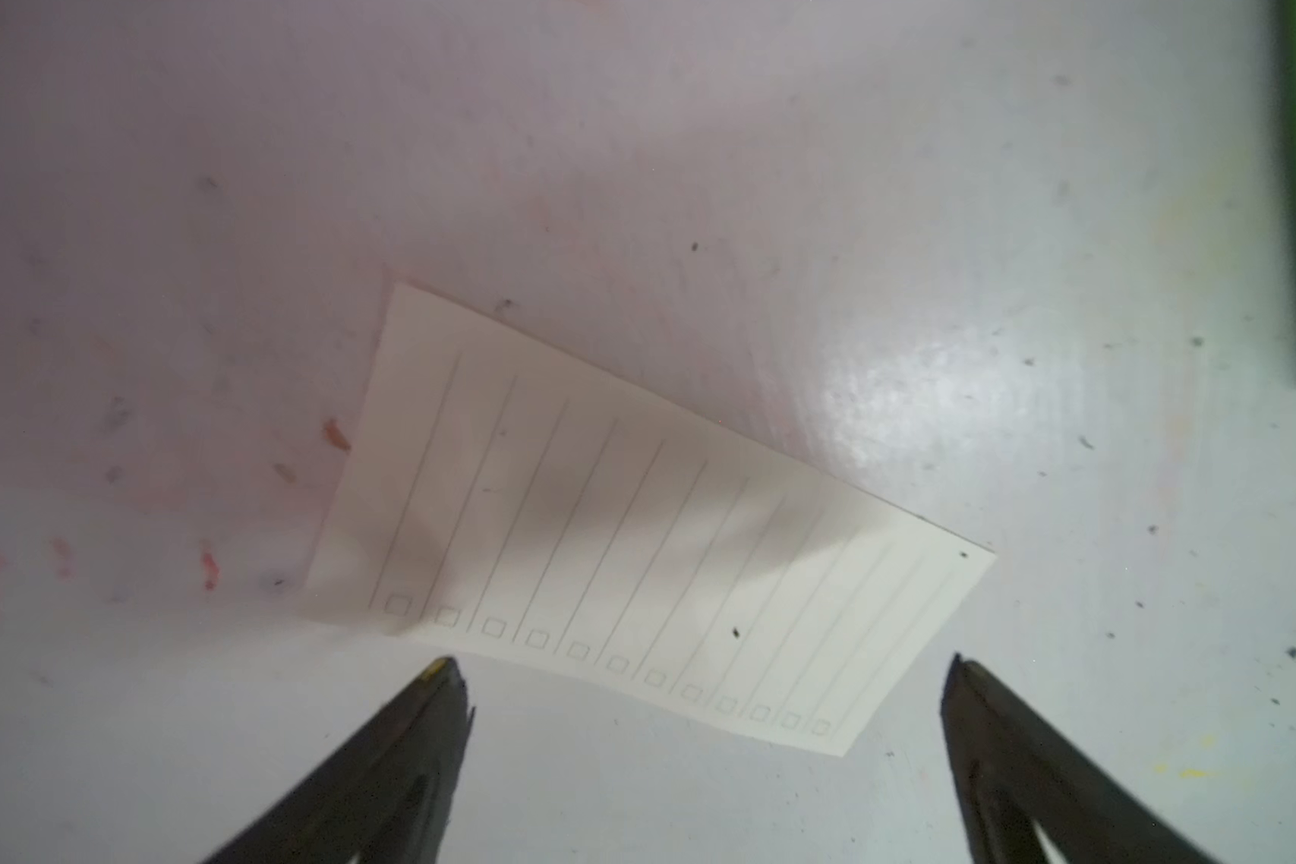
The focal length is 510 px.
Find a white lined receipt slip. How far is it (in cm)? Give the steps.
Position in the image: (557, 527)
Edge pixels: (352, 449), (938, 626)
Span in the image = √((938 - 352)² + (626 - 449)²) = 612 px
Physical span ≈ 13.9 cm
Depth = focal length × physical span / span in the image = 510 × 13.9 / 612 = 11.6 cm
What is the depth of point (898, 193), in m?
0.09
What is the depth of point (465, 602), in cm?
11.1
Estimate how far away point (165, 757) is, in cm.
11.6
